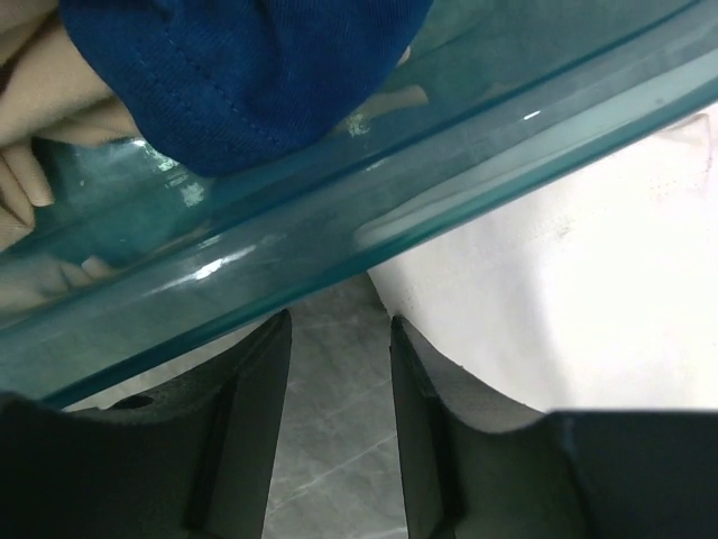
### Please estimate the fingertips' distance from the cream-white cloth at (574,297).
89 millimetres

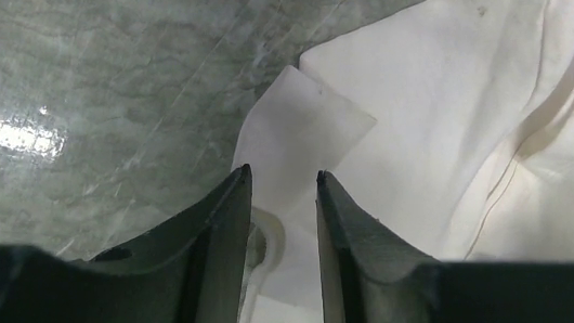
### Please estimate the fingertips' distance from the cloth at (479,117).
104 millimetres

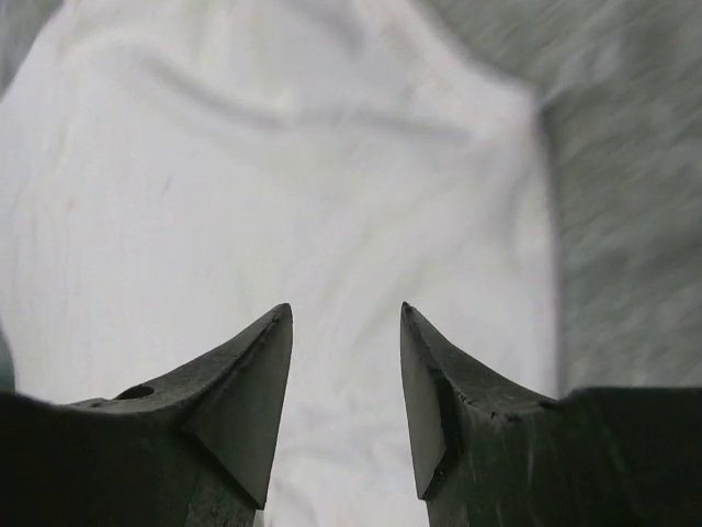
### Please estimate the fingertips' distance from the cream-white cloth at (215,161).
234 millimetres

